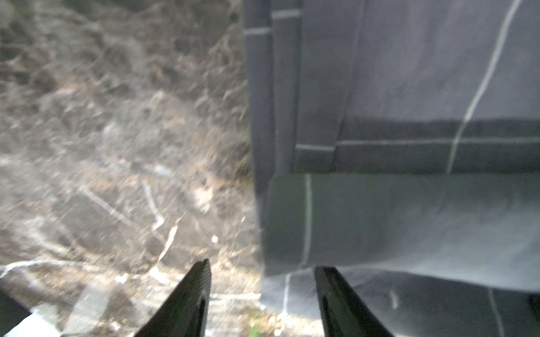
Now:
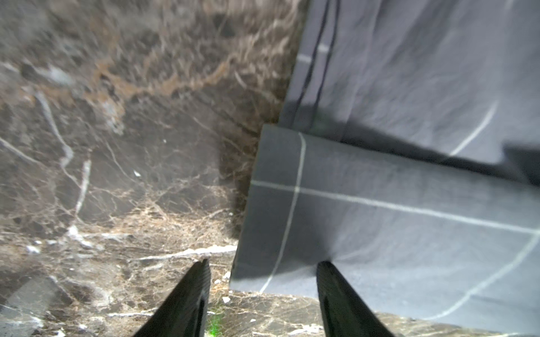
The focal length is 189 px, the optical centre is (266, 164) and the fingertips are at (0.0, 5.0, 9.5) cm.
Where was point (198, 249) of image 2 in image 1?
[258, 294]
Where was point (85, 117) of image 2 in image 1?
[178, 198]
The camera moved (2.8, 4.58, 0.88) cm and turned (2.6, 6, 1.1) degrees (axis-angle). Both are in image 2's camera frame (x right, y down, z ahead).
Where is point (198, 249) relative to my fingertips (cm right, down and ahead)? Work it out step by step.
Match in image 1: (258, 294)
Lens distortion: small
Without the rotation = (258, 294) rotated by (-2.6, -6, -1.1) degrees = (240, 309)
Shift in y = 309 - 249 = 60 px
Pixels from centre = 309 - 164 = 145 px
Depth = (focal length * move down - pixels from centre * move ahead) / shift = (189 * 4.58 - 145 * 0.88) / 60 = (865.62 - 127.6) / 60 = 738.02 / 60 = 12.3 cm
Right of the camera ≈ -4.4 cm
Down from the camera ≈ 5.2 cm
Offset = (right, down, depth) - fingertips = (-4.4, 5.2, 12.3) - (0.0, 5.0, 9.5) = (-4.4, 0.2, 2.8) cm
If I closed now, would that point be between the fingertips? no
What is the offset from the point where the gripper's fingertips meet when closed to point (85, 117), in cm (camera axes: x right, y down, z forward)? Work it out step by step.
Match in image 1: (178, 198)
Lens distortion: small
Without the rotation = (178, 198) rotated by (-2.6, -6, -1.1) degrees = (152, 211)
Shift in y = 211 - 117 = 94 px
Pixels from centre = 211 - 164 = 47 px
Depth = (focal length * move down - pixels from centre * move ahead) / shift = (189 * 4.58 - 47 * 0.88) / 94 = (865.62 - 41.36) / 94 = 824.26 / 94 = 8.8 cm
Right of the camera = (x - centre x) * depth / focal length = (85 - 266) * 8.8 / 189 = -8.4 cm
Down from the camera = (y - centre y) * depth / focal length = (117 - 164) * 8.8 / 189 = -2.2 cm
Offset = (right, down, depth) - fingertips = (-8.4, -2.2, 8.8) - (0.0, 5.0, 9.5) = (-8.4, -7.2, -0.7) cm
If I closed now, would that point be between the fingertips? no
